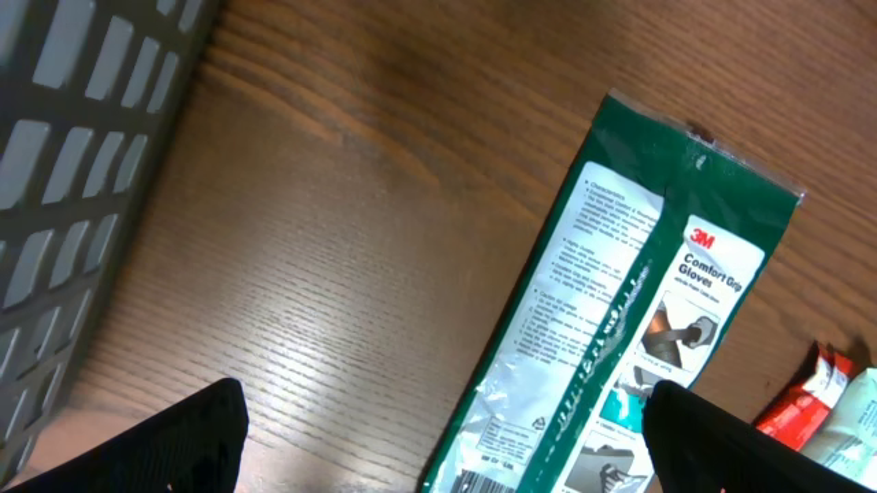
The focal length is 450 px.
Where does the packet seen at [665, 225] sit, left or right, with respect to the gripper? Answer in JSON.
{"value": "right"}
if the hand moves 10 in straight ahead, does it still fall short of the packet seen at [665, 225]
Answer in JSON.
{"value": false}
